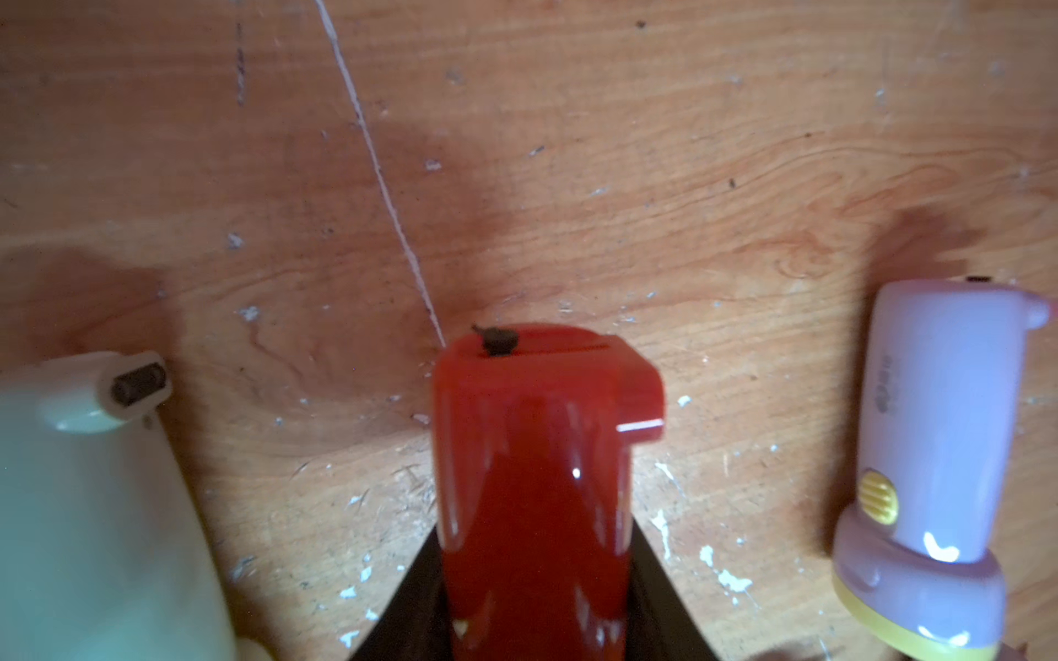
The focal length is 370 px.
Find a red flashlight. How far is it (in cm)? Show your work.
Pixel: (532, 458)
Edge pixels: (436, 492), (631, 492)
Size in pixels = 631 - 436 = 195 px
Real size ~ 3.3 cm
Depth = focal length * real size / size in pixels = 370 * 3.3 / 195 = 6.3 cm
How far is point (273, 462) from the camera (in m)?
0.110
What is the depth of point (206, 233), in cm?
9.6
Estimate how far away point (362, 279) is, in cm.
10.6
